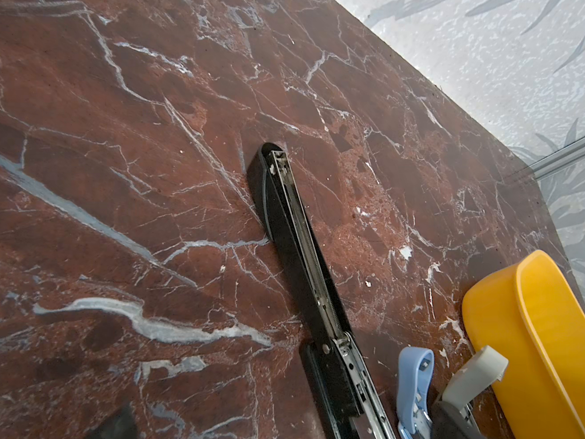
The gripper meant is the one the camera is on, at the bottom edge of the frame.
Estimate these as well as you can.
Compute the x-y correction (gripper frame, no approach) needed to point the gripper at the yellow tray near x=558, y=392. right: 0.241 m, then down: 0.130 m
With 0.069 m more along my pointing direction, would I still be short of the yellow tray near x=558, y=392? yes
